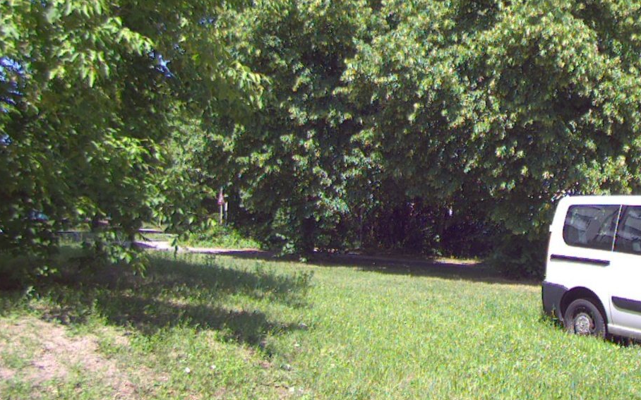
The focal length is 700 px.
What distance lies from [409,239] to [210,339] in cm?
3119

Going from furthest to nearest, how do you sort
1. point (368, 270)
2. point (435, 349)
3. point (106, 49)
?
point (368, 270), point (435, 349), point (106, 49)

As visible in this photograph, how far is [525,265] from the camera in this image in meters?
17.0

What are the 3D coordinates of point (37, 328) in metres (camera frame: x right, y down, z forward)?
(-1.87, 0.83, 4.80)

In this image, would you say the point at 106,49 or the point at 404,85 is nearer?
the point at 106,49

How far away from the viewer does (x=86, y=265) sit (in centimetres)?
786

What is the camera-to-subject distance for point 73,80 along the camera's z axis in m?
4.84

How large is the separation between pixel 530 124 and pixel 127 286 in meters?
10.9

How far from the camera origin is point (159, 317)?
18.4 feet

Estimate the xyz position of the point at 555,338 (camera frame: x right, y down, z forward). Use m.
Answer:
(2.59, 1.46, 7.35)

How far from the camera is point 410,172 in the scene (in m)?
18.4

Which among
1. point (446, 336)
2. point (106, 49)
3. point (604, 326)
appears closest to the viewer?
point (106, 49)

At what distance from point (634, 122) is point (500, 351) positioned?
10.9 meters

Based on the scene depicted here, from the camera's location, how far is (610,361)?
6256 mm

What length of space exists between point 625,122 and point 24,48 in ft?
45.6

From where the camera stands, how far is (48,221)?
6.21 metres

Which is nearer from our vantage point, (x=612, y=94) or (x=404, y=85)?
(x=612, y=94)

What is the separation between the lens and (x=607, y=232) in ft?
27.1

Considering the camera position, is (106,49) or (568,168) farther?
(568,168)

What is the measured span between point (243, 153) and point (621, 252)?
1498 centimetres

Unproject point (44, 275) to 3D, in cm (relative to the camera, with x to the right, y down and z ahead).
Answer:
(-249, 67, 660)

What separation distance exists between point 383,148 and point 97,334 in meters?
16.7

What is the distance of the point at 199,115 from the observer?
25.6 ft
